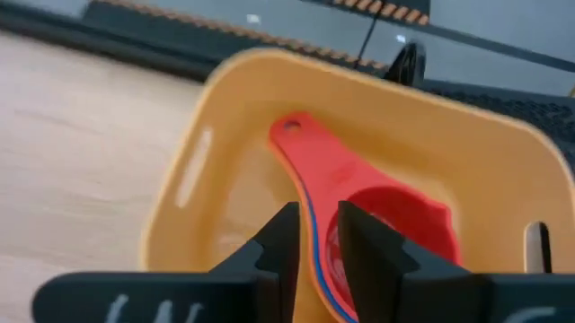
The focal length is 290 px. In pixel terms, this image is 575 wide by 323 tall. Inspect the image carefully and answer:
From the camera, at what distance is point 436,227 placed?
15.2 cm

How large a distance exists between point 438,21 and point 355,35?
466 millimetres

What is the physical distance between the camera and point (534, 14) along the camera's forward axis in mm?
1543

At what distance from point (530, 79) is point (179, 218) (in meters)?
1.783

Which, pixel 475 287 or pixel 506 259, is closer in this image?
pixel 475 287

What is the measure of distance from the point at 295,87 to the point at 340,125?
40 mm

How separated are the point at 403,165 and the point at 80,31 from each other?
273 mm

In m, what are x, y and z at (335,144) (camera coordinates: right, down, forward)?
(0.028, -0.012, 0.173)

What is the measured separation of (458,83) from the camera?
0.609 meters

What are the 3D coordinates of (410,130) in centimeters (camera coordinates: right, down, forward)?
(7.6, -2.1, 18.3)

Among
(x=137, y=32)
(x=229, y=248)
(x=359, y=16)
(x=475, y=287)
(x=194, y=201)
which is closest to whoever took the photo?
(x=475, y=287)

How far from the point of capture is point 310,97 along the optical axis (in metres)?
0.177

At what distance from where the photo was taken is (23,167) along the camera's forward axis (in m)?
0.205

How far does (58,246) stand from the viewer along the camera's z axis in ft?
0.623

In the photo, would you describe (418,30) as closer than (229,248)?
No

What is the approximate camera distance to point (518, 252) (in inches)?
6.56

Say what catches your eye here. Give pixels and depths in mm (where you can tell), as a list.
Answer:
- basket [225,117]: 173 mm
- red cup [377,215]

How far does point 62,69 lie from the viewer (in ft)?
0.767
